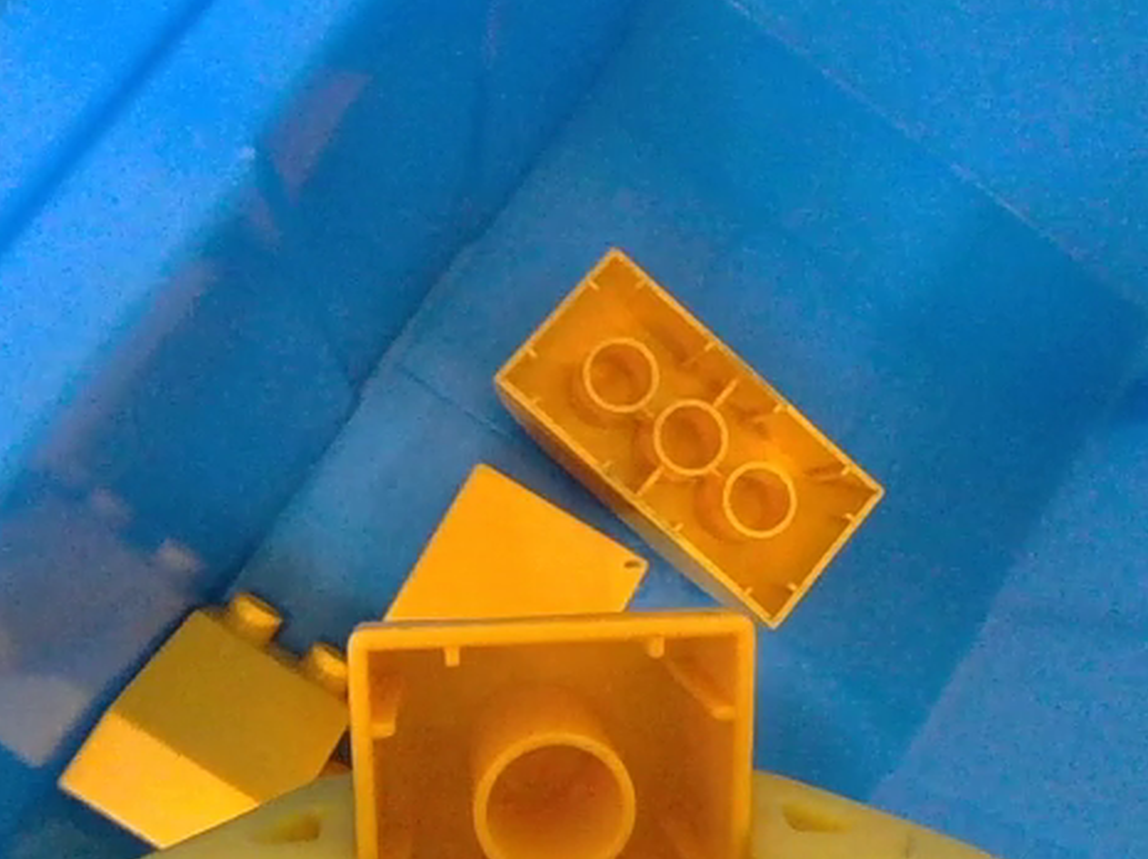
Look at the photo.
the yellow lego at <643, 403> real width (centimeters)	3
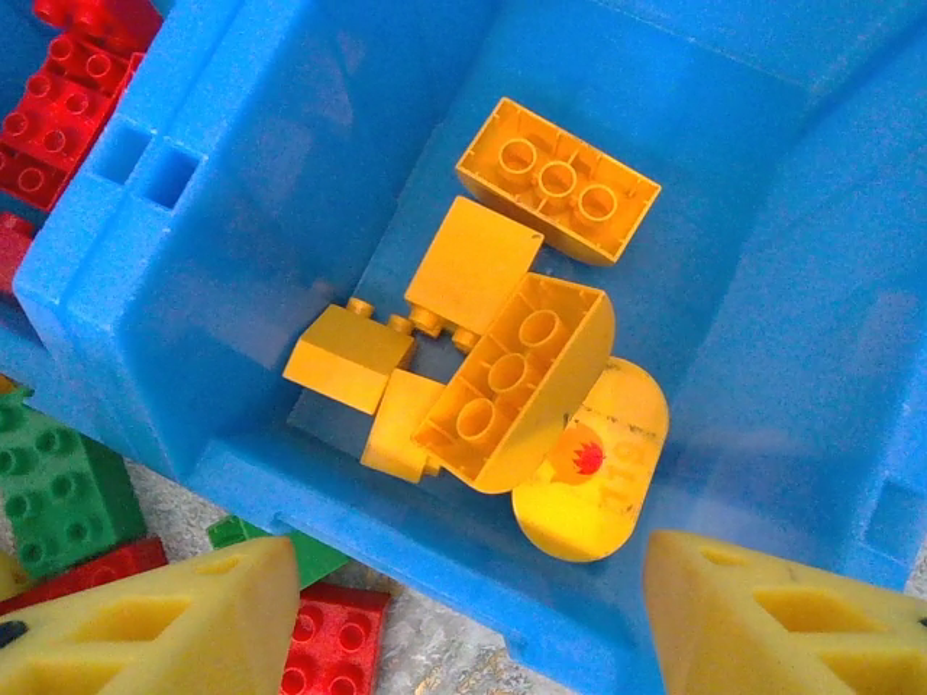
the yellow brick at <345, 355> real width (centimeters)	3
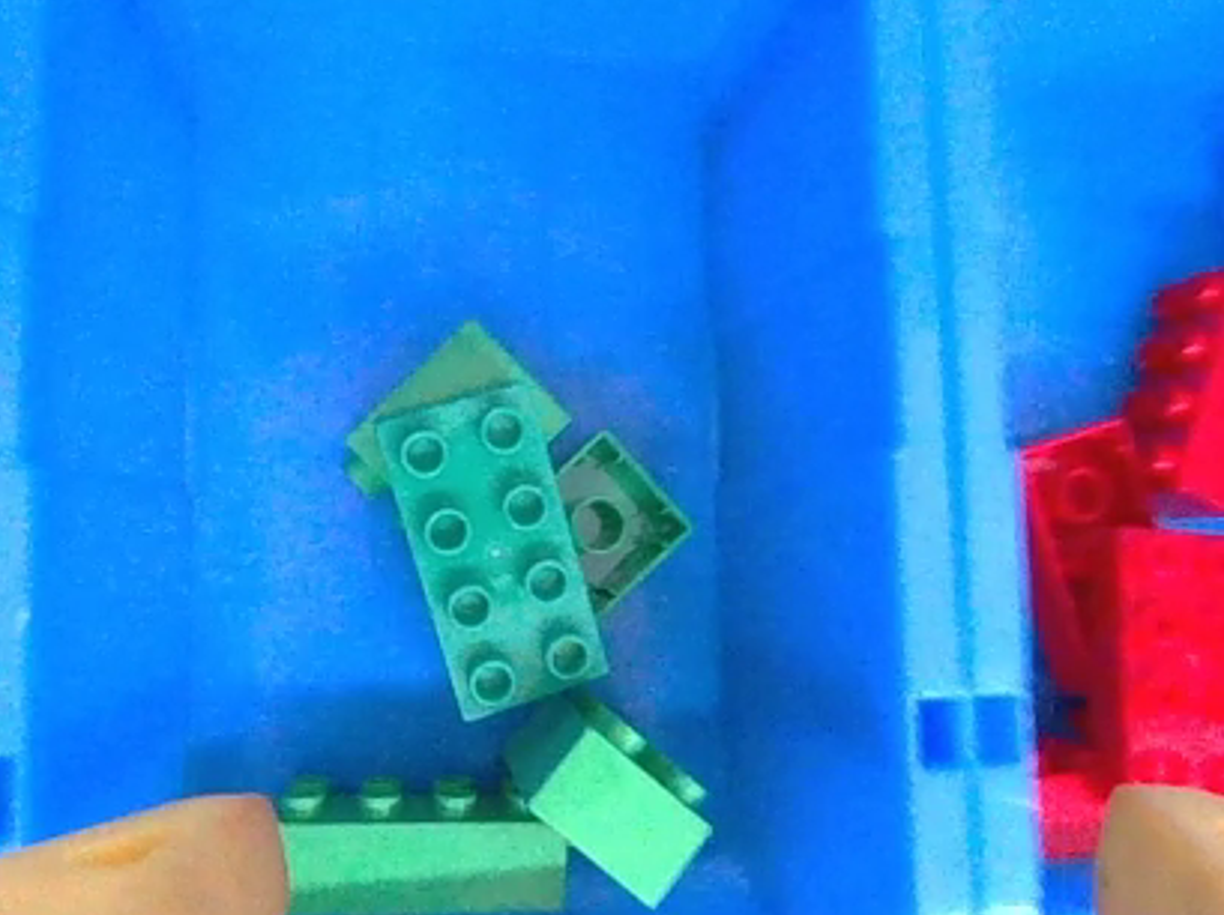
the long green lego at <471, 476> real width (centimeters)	3
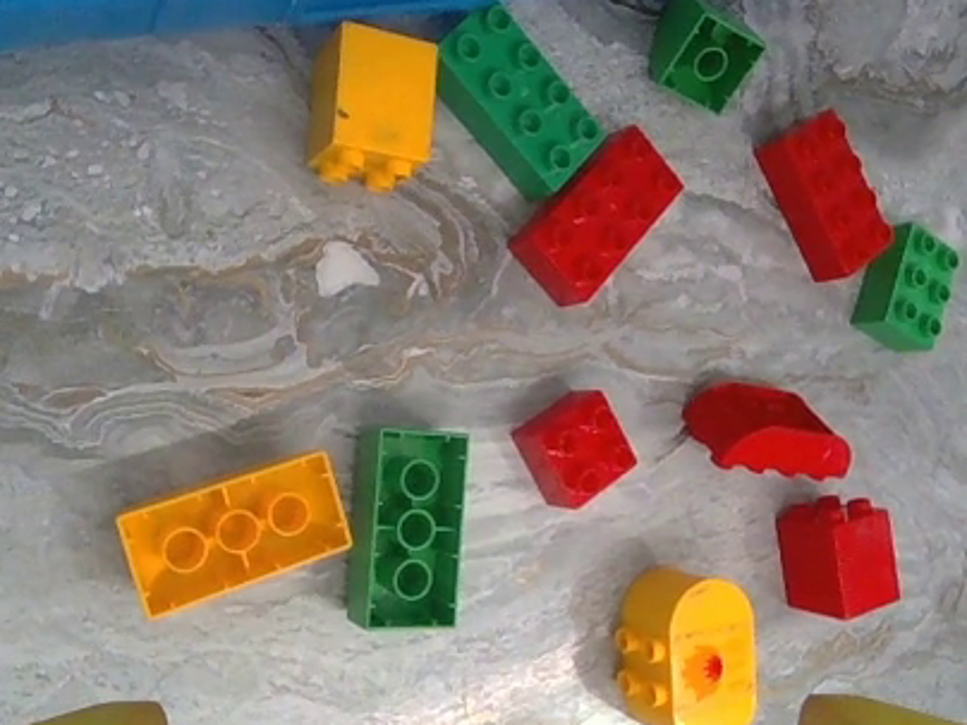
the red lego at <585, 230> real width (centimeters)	3
